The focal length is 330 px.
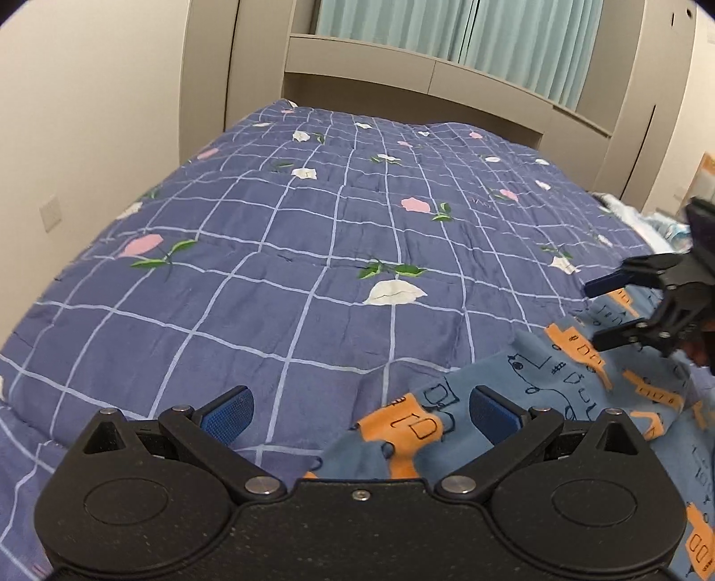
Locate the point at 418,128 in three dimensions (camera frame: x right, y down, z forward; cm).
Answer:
(19.1, -61.0, 100.9)

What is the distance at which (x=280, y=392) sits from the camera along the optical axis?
18.7 cm

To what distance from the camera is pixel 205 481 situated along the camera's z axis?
0.185 feet

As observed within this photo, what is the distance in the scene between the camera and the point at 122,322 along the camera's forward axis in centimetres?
19.0

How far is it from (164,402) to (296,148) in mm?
541

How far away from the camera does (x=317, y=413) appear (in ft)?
0.597

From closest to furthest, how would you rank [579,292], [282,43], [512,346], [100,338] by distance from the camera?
[100,338], [512,346], [579,292], [282,43]

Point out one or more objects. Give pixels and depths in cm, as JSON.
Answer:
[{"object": "quilted purple bedspread", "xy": [313, 268], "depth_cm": 29.0}]

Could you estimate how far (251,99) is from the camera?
1.331 m

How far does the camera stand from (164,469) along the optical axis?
57 millimetres

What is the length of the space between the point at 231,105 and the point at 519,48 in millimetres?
1749

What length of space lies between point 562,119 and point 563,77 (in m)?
0.589

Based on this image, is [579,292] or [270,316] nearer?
[270,316]

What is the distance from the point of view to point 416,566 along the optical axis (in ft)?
0.130

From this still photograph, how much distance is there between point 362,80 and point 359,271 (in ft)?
4.805

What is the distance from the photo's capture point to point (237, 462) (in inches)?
2.63

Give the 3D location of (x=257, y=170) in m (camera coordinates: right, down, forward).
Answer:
(-0.156, -0.205, 0.450)

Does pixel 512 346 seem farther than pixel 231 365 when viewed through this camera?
Yes
